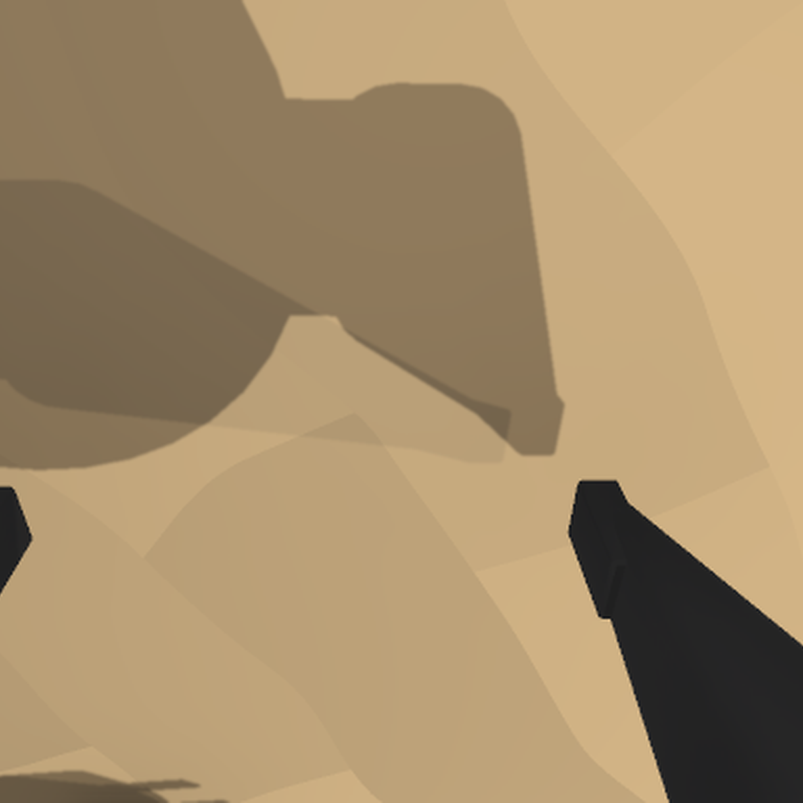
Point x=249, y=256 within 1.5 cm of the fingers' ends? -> No.
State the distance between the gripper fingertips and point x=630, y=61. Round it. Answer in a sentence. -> Point x=630, y=61 is 7 cm away.
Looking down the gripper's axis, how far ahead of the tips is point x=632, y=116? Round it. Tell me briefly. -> About 1 cm, forward only.
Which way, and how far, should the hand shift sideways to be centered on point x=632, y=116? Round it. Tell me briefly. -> Approximately 4 cm right.
